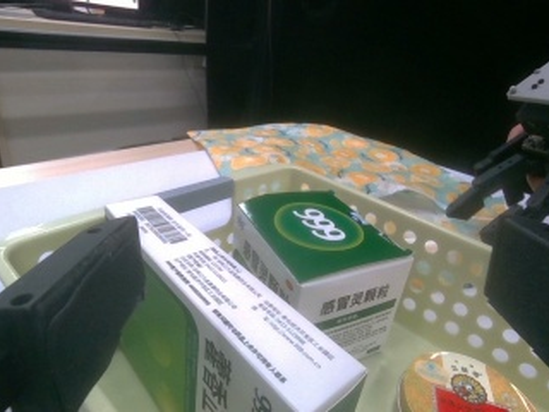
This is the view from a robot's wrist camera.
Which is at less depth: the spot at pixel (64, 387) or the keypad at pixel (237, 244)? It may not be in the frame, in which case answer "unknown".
unknown

is the long box at pixel (232, 316) further away than 30 centimeters from cam
It may not be in the frame, in which case answer "unknown".
No

